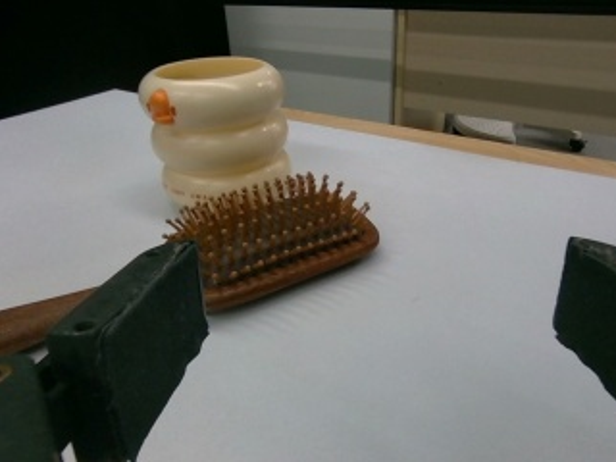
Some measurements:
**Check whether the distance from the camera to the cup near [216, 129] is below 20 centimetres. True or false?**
False

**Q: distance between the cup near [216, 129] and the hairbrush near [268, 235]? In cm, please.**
About 9.1 centimetres apart.

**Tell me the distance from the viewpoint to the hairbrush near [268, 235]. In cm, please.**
Estimated at 24.4 centimetres.

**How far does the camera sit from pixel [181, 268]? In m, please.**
0.088 metres, roughly.

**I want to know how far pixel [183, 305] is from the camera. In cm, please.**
Roughly 8.8 centimetres.

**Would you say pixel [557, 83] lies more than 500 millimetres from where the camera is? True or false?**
True

